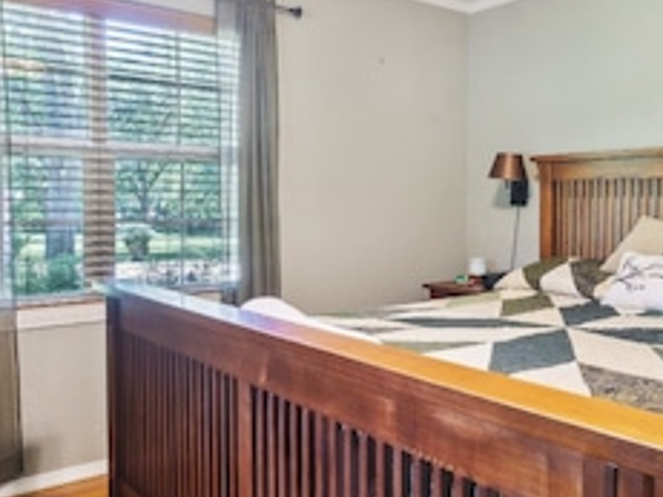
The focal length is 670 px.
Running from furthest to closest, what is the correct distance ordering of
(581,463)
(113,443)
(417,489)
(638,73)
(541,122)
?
(541,122)
(638,73)
(113,443)
(417,489)
(581,463)

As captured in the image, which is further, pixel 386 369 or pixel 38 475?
pixel 38 475

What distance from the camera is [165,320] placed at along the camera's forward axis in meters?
2.03

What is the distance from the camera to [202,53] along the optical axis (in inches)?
131

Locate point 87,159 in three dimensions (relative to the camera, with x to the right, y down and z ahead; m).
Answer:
(-0.98, -0.41, 3.15)

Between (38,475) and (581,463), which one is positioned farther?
(38,475)

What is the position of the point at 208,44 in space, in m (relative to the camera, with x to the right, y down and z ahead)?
(-0.53, -0.99, 3.33)

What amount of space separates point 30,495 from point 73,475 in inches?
6.7

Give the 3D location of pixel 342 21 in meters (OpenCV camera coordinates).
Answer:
(0.11, -1.25, 3.63)

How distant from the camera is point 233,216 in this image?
134 inches

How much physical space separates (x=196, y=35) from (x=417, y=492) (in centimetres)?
273

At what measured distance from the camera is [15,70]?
2.97 m

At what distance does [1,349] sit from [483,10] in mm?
3023

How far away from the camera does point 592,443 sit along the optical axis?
0.74 meters

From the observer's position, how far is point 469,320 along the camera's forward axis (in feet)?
7.61

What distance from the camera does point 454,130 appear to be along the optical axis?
4084mm

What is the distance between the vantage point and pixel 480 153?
13.3ft

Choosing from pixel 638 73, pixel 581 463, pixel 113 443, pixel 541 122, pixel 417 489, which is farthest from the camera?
pixel 541 122

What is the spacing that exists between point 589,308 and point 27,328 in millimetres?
2255

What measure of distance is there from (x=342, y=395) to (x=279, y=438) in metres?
0.32

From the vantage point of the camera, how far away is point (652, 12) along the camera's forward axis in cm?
296

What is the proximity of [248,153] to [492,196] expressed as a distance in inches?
59.5

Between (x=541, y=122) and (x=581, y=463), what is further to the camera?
(x=541, y=122)
